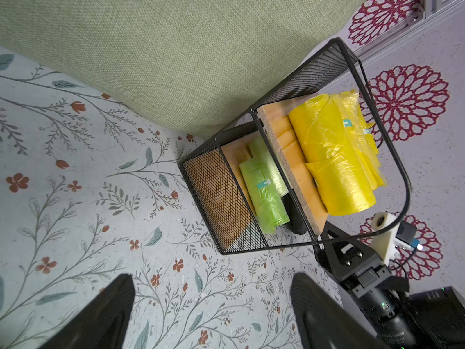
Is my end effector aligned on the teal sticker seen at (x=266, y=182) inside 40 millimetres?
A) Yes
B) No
B

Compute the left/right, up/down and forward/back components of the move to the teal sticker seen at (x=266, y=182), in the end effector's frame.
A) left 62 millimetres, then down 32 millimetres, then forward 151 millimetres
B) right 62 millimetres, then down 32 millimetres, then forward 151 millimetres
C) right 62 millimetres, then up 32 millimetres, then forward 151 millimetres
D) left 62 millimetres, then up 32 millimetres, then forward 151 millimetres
B

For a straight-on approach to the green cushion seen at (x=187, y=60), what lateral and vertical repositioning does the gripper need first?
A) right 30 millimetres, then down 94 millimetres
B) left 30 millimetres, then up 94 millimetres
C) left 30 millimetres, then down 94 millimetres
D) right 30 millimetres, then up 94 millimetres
B

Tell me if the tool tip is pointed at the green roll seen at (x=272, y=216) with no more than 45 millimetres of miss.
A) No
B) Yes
A

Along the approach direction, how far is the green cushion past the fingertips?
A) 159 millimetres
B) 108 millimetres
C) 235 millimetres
A

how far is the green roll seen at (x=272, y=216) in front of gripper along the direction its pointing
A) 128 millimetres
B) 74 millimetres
A

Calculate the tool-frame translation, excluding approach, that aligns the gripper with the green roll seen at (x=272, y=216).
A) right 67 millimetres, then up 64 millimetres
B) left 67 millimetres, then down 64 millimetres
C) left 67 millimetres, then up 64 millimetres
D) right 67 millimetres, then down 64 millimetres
D

